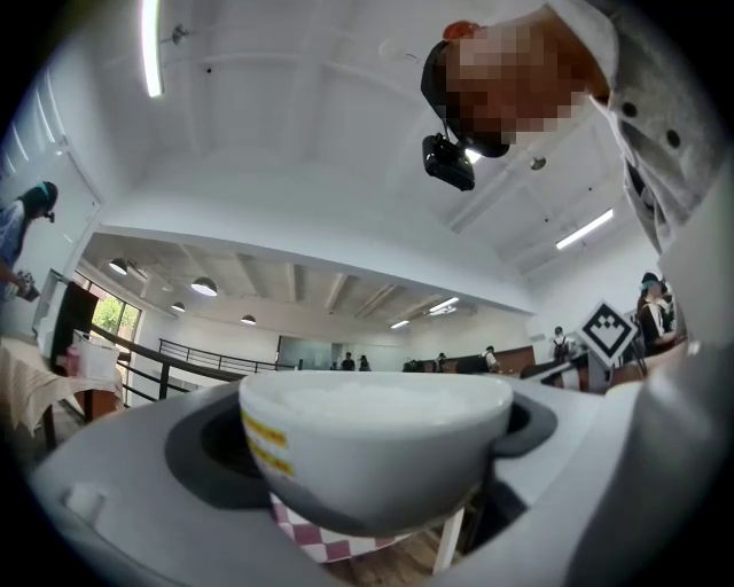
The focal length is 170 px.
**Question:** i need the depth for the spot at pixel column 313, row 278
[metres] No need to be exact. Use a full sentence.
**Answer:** The spot at pixel column 313, row 278 lies at roughly 5.22 metres from the camera.

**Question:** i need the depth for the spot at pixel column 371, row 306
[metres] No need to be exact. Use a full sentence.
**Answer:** The distance between the lens and the spot at pixel column 371, row 306 is 6.30 metres.

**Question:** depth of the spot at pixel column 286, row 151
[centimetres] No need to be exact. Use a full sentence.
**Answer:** Along the camera's viewing axis, the spot at pixel column 286, row 151 is 196 centimetres out.

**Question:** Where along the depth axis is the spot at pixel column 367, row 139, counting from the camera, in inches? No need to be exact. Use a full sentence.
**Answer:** Measured from the camera, the spot at pixel column 367, row 139 is 73 inches away.

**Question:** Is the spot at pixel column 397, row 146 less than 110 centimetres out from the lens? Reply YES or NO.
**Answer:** NO

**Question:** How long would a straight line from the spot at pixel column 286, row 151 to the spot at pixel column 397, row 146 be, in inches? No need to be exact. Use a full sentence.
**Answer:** The real-world distance between the spot at pixel column 286, row 151 and the spot at pixel column 397, row 146 is approximately 62 inches.

